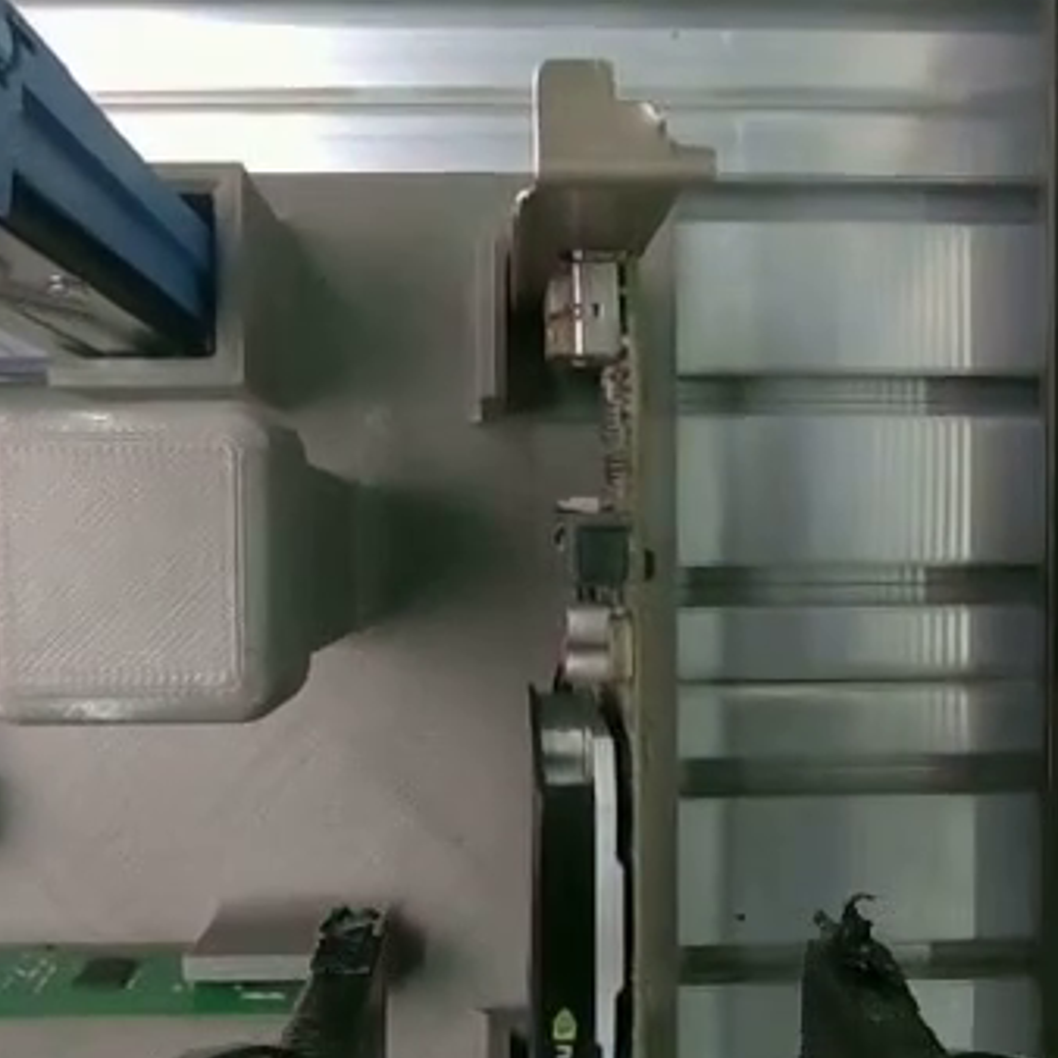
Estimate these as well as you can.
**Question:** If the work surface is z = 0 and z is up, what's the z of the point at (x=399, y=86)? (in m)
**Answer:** about 0.000 m

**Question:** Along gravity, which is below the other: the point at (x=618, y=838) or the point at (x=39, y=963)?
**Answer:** the point at (x=39, y=963)

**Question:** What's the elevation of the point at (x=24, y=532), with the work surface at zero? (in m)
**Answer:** about 0.147 m

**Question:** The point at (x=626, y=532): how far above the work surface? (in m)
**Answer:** about 0.082 m

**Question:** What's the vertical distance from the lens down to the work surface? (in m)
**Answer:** about 0.255 m

